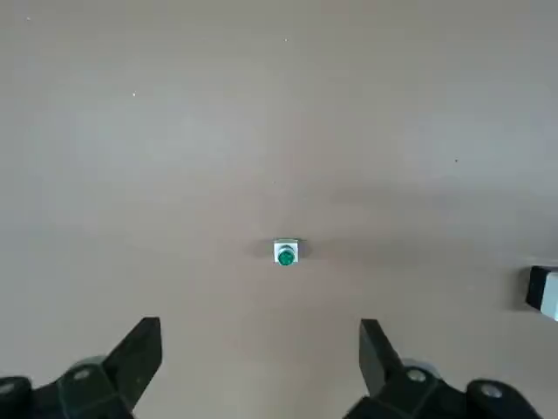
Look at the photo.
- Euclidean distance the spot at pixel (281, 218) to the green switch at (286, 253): 7.0 cm.
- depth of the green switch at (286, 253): 53.0 cm.
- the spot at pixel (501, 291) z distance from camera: 58.3 cm.
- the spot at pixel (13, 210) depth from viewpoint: 58.0 cm.
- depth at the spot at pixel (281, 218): 57.3 cm.
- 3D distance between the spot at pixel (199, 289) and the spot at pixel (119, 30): 44.3 cm.
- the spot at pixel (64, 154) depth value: 56.4 cm.
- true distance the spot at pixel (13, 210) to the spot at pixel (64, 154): 13.7 cm.
